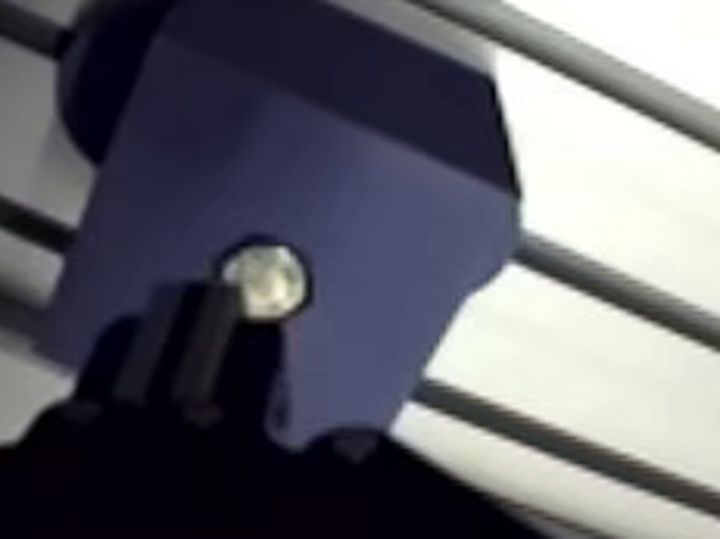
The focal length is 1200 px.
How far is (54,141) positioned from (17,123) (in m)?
0.011

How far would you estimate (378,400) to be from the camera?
0.245 meters

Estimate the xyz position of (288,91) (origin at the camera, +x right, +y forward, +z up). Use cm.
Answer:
(-1.3, 21.6, 3.2)

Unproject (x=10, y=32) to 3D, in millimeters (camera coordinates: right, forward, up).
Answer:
(-88, 289, 59)

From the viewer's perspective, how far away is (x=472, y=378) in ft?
1.060

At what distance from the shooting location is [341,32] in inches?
10.18

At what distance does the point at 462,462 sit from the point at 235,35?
158 mm

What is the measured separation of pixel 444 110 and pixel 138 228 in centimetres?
6.7

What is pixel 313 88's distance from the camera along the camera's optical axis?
223mm

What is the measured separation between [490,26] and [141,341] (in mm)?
158

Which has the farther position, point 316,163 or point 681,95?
point 681,95

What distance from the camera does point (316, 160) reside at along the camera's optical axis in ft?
0.725

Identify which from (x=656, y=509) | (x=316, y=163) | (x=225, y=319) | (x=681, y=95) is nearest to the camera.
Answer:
(x=225, y=319)

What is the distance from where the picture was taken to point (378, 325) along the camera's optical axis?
23.8 centimetres

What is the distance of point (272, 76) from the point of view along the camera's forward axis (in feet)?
0.717

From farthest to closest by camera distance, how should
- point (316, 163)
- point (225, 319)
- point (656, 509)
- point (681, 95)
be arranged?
point (656, 509)
point (681, 95)
point (316, 163)
point (225, 319)

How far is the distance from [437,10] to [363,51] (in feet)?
0.133

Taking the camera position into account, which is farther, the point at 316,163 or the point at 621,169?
the point at 621,169

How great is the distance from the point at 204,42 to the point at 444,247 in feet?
0.197

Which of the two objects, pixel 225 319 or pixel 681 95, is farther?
pixel 681 95

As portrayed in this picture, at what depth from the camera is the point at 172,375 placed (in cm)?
15.0

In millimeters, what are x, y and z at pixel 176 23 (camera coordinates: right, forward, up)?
(-35, 220, 46)

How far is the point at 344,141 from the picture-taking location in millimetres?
219
